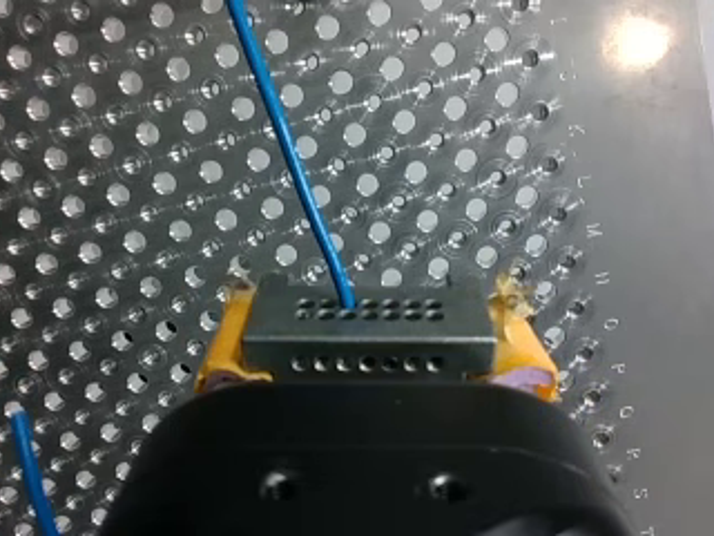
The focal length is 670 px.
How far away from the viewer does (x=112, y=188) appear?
0.281 meters

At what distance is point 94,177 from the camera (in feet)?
0.919

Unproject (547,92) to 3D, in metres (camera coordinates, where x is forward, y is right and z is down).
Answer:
(0.282, 0.080, -0.073)

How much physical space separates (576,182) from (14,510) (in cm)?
30.0

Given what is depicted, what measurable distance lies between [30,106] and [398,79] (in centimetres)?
14.8

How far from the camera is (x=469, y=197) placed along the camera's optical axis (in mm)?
292

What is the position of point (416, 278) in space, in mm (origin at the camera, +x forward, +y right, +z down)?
(296, 26, 4)

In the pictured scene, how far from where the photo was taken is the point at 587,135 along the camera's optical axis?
0.934 ft

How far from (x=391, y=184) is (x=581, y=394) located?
0.134 m

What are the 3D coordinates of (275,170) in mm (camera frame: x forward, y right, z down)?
(278, -33, -40)

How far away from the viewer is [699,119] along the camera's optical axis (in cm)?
28.0

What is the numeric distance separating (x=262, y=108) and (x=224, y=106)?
0.015 metres

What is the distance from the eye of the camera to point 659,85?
0.278m

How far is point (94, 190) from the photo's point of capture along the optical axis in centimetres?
28.1

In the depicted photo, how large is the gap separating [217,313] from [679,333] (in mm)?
207

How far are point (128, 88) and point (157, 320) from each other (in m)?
0.097

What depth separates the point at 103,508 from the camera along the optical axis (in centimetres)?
31.8

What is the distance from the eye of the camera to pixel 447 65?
0.906 feet
